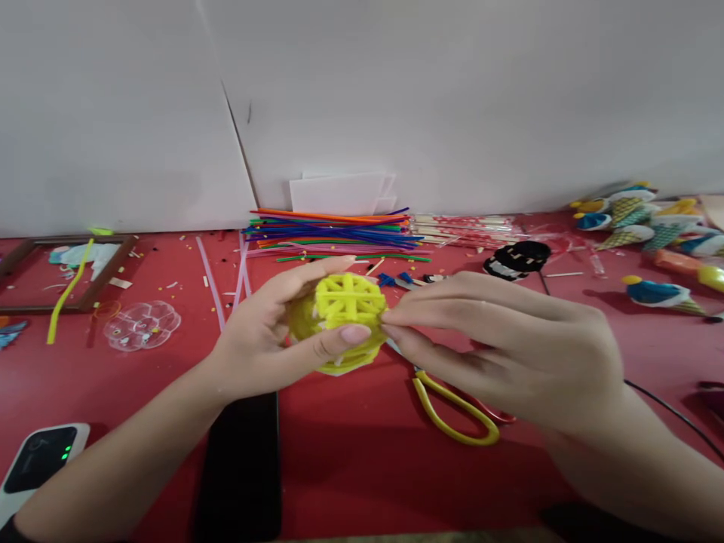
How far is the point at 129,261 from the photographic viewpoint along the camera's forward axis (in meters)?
0.374

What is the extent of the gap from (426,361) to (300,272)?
9.5cm

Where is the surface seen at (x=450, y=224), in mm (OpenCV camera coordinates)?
(179, -132, 564)

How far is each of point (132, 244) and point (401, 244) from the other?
1.815 ft

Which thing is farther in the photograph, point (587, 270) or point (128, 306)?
point (587, 270)

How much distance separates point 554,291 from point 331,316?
499 millimetres

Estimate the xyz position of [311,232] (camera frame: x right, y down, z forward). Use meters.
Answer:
(-0.101, -0.103, 0.460)

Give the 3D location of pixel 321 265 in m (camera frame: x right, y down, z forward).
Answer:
(-0.027, -0.006, 0.152)

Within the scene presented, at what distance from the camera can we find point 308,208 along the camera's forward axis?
45.6cm

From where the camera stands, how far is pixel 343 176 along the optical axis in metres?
0.424

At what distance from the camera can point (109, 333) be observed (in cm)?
26.6

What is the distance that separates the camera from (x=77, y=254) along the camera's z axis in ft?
1.159

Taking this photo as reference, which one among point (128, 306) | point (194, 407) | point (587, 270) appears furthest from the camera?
point (587, 270)

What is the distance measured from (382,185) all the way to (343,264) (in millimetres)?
360

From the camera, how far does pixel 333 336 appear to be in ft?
0.425

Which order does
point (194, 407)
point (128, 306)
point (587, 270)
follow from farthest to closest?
point (587, 270) > point (128, 306) > point (194, 407)

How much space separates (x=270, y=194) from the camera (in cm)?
42.6

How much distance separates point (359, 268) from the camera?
0.451 meters

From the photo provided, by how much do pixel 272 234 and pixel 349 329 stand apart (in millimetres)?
384

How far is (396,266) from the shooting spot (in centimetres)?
47.0

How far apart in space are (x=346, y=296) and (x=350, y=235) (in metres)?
0.344

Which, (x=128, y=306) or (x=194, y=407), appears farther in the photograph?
(x=128, y=306)
